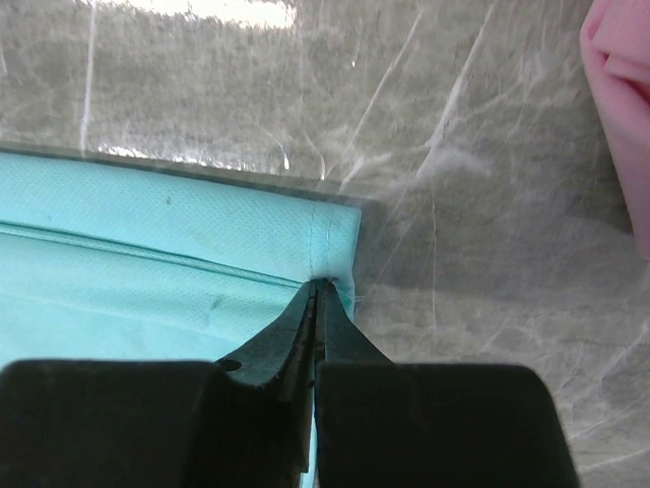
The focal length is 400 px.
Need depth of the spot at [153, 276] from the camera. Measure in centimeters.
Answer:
I'd say 16 cm.
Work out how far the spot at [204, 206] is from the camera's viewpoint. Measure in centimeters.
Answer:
Somewhere near 15 cm.
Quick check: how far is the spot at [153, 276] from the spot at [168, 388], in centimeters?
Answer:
approx 14 cm
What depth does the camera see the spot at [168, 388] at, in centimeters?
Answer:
Estimated at 3 cm.
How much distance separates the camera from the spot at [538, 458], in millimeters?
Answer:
Its depth is about 29 mm.
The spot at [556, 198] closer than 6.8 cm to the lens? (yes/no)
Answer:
no
